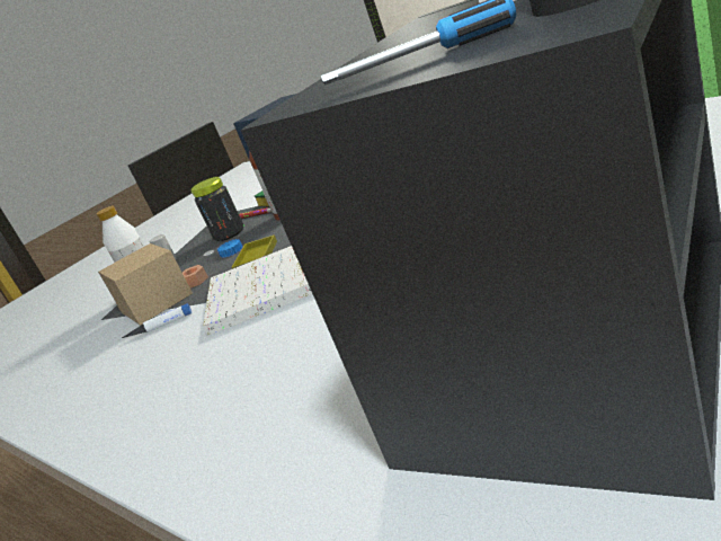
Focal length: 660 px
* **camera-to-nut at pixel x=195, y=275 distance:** 41.7 inches
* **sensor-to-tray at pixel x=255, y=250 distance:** 43.7 inches
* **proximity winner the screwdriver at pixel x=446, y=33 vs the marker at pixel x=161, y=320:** The screwdriver
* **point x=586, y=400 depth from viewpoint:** 16.2 inches
